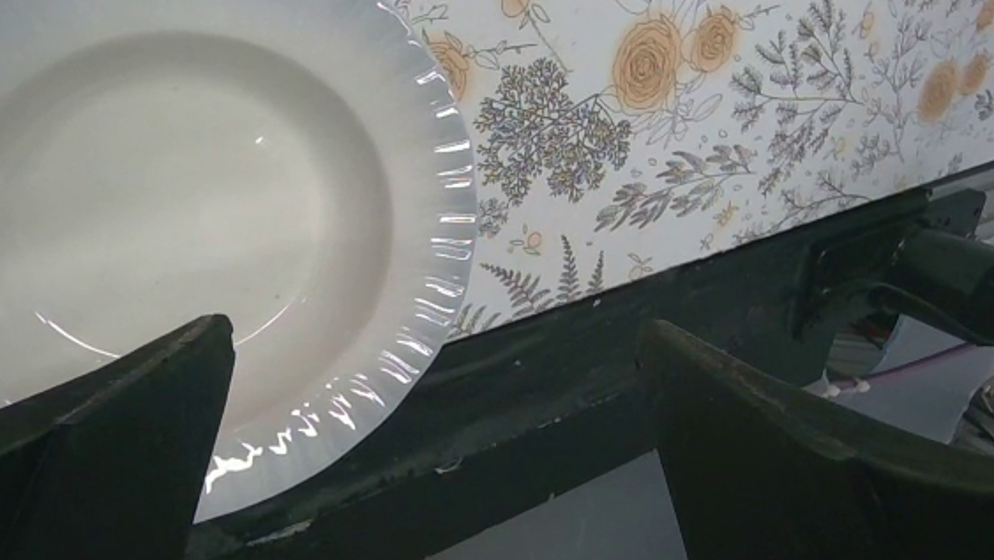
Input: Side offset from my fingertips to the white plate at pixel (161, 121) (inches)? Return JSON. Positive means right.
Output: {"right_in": -3.3}
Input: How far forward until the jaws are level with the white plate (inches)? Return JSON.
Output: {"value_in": 3.3}
